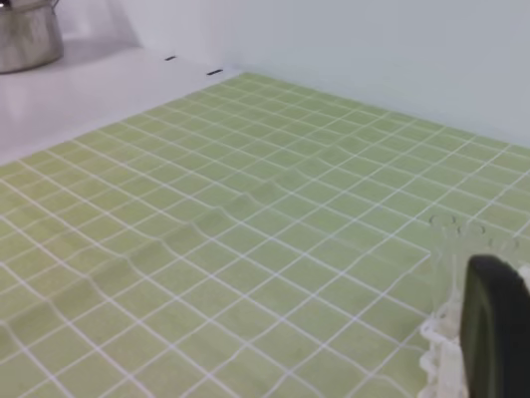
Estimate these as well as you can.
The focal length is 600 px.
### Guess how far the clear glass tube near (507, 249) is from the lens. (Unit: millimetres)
574 mm

